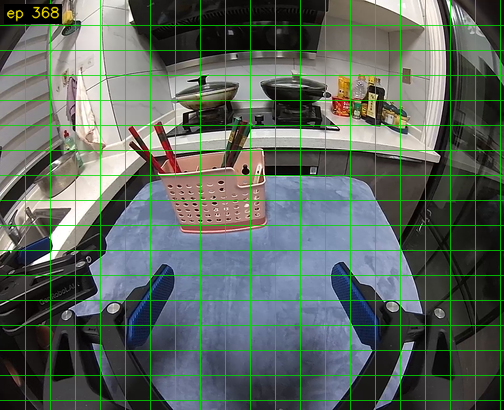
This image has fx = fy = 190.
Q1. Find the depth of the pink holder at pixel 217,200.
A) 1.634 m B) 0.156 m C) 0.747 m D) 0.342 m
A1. D)

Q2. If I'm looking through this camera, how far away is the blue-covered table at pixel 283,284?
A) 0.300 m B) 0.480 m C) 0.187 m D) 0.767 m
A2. A)

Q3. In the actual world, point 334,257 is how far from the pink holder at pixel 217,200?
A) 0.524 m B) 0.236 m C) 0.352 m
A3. B)

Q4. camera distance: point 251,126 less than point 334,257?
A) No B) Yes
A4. B)

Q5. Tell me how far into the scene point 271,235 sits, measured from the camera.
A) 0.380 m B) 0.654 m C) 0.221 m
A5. A)

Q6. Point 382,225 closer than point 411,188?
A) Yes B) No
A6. A)

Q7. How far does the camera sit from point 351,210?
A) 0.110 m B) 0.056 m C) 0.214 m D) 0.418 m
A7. D)

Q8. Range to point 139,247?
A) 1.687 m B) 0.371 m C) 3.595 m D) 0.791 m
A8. B)

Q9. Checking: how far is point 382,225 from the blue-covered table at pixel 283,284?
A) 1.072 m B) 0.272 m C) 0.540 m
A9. B)

